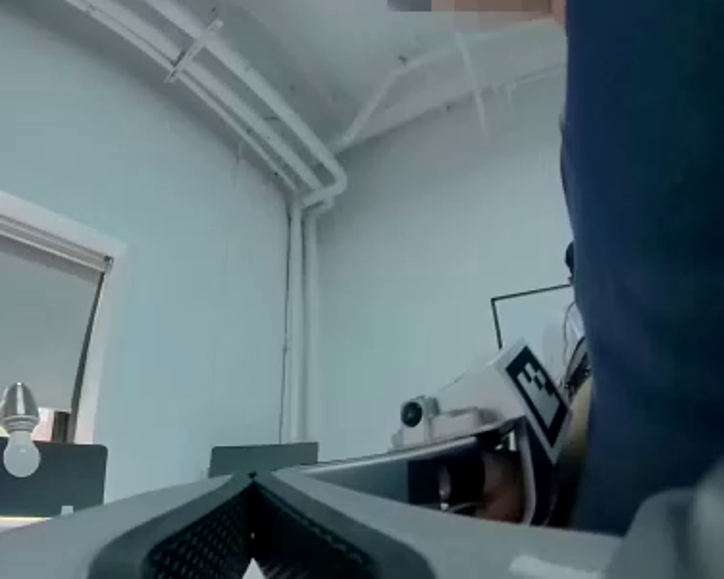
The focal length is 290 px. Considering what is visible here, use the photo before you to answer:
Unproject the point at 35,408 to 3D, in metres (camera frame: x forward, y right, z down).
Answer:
(0.204, -0.426, 0.153)

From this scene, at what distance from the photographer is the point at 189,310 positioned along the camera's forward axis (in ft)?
3.764

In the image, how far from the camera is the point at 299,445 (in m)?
1.416

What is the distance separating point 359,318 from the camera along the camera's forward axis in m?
1.966

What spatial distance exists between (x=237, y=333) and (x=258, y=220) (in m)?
0.829

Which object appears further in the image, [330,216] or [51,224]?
[330,216]

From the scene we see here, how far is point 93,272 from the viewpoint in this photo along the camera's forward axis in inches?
35.61

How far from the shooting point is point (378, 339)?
187.0cm

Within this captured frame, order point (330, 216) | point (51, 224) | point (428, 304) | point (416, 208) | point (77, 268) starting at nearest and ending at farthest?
point (51, 224)
point (77, 268)
point (428, 304)
point (416, 208)
point (330, 216)

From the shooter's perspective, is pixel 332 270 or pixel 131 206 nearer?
pixel 131 206

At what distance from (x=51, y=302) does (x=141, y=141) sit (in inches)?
36.09

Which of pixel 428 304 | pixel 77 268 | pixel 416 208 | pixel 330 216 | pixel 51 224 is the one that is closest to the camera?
pixel 51 224

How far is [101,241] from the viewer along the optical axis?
86.4 cm

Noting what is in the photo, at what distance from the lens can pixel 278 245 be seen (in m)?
1.970

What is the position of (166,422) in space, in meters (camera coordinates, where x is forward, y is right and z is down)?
(0.886, -0.747, 0.527)

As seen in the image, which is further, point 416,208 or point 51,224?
point 416,208

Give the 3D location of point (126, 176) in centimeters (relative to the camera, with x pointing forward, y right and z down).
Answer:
(98.9, -99.5, -56.4)

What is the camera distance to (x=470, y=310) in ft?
5.798

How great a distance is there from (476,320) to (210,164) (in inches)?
70.90

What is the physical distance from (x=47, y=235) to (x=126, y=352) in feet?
2.028

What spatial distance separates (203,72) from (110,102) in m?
0.536

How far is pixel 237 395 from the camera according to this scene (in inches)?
50.74

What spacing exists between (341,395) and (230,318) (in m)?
0.870
